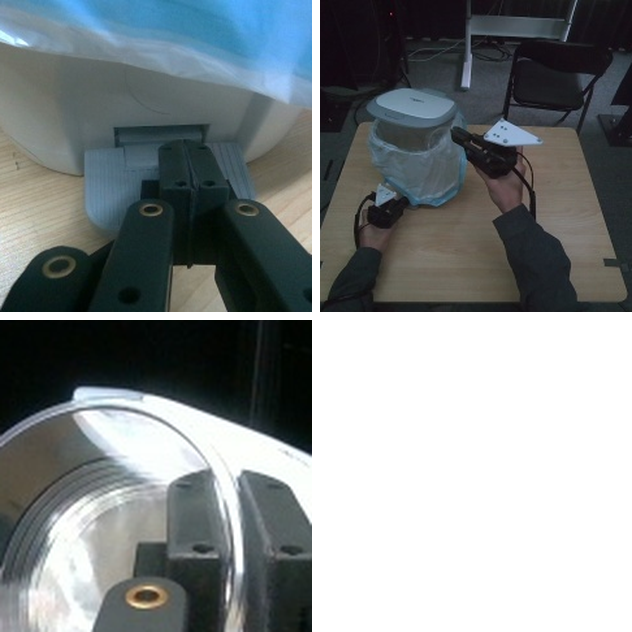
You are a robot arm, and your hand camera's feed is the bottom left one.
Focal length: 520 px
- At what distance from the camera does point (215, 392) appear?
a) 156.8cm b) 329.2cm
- a) 156.8cm
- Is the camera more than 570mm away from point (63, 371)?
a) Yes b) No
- a) Yes
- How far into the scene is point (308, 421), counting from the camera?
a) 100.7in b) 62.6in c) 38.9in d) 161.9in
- b) 62.6in
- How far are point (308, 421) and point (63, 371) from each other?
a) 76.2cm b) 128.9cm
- a) 76.2cm
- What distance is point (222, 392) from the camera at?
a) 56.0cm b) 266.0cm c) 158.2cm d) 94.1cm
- c) 158.2cm
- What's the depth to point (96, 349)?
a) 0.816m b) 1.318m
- b) 1.318m
